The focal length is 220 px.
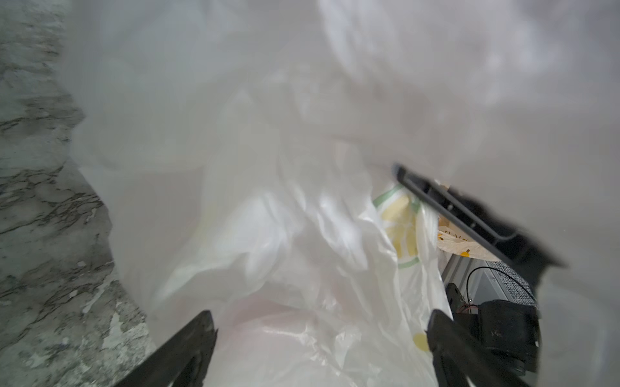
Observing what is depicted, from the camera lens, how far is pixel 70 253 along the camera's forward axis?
0.195m

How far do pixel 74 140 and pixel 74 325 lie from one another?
0.533ft

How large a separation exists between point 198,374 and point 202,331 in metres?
0.013

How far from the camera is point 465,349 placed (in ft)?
0.231

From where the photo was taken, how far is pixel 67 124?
22.2cm

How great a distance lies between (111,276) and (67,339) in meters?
0.049

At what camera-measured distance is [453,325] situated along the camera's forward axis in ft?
0.253

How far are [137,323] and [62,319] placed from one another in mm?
51

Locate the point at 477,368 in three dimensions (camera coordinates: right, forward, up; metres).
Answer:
(0.049, 0.066, -0.049)

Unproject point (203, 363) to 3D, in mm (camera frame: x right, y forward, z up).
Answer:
(-42, 79, -57)

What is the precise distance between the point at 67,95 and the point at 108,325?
0.735 ft

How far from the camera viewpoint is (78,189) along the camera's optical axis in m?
0.211

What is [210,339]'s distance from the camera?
8.3 cm

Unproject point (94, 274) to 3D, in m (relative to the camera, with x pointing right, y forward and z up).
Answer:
(-0.204, 0.198, -0.066)

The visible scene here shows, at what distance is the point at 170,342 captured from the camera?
7.3 cm

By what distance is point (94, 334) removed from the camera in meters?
0.187

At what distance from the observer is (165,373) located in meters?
0.065
